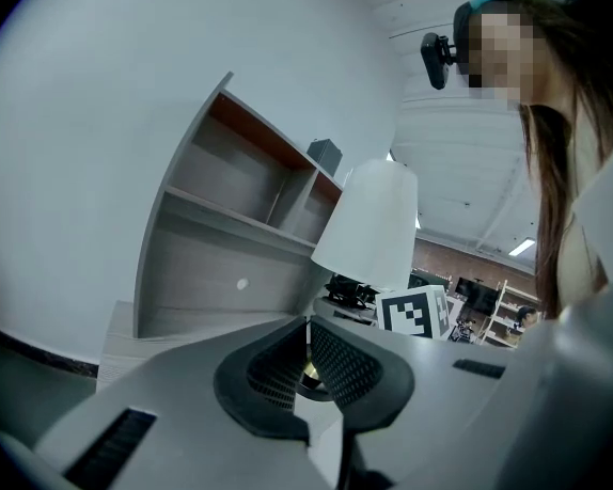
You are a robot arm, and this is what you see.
Depth of the lamp shade seen at (371, 225) from the viewer?
(a) 713mm
(b) 103mm
(c) 196mm
(d) 374mm
Answer: (c)
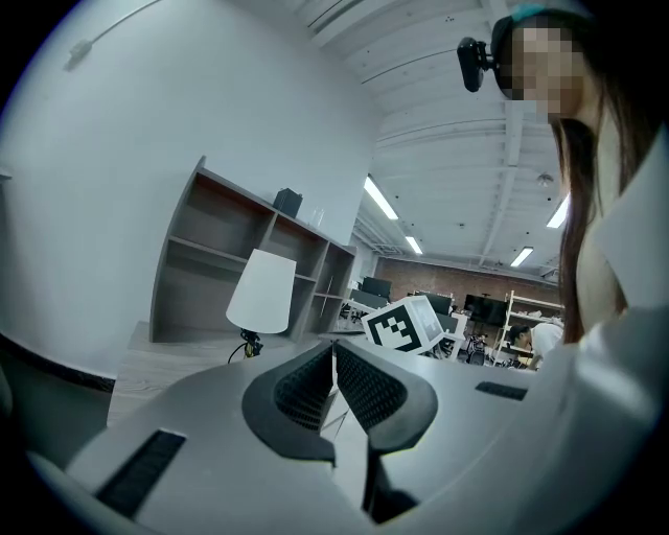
Depth of the lamp seen at (261, 293) from the viewer?
(a) 322mm
(b) 581mm
(c) 1885mm
(d) 1046mm
Answer: (a)
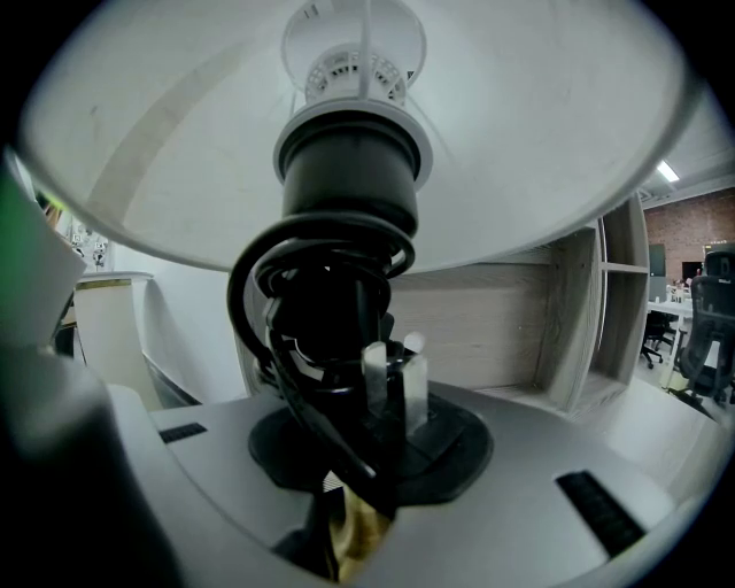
Depth of the spot at pixel (458, 354) from the viewer?
(a) 187mm
(b) 602mm
(c) 335mm
Answer: (c)
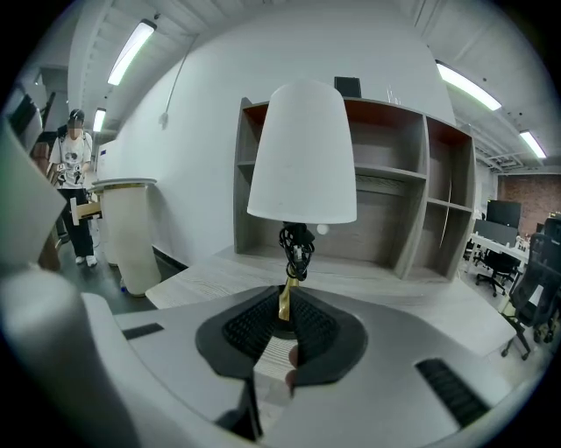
Depth of the lamp seen at (301, 154) from the viewer?
(a) 22mm
(b) 121mm
(c) 68mm
(d) 38mm
Answer: (b)
